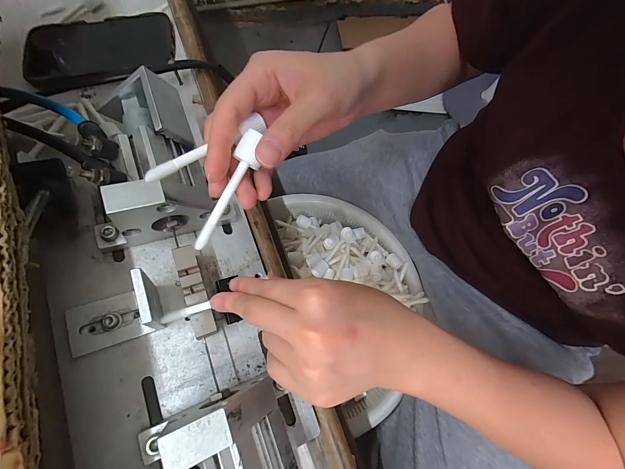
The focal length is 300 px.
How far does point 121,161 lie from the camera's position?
21.5 centimetres

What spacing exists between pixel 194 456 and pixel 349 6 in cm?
157.6

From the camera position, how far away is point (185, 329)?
0.241 meters

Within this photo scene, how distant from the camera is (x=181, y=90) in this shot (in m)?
0.346

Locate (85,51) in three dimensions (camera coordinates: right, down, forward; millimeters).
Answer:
(-265, -213, 347)

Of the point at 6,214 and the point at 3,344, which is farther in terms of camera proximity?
the point at 6,214

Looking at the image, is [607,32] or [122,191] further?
[607,32]

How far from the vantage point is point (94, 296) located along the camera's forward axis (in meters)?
0.232

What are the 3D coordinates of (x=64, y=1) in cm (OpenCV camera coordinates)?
(-31.9, -30.1, 38.4)

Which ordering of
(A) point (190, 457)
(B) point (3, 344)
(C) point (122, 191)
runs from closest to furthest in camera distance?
1. (B) point (3, 344)
2. (A) point (190, 457)
3. (C) point (122, 191)

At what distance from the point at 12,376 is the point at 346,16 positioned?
5.204 feet

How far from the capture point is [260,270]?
27.7 cm

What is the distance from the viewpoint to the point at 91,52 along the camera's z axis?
0.348 meters

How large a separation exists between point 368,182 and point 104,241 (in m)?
0.352

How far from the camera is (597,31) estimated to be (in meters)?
0.243

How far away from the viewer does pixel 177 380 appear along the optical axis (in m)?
0.228

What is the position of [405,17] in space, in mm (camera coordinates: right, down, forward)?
(404, -941, 1289)

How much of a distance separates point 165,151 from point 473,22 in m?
0.296

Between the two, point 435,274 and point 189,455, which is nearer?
point 189,455

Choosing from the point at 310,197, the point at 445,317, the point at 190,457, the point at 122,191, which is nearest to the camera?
the point at 190,457

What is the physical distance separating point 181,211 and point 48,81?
0.951 feet

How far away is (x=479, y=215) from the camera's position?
1.121ft

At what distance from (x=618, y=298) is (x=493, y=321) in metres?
0.169
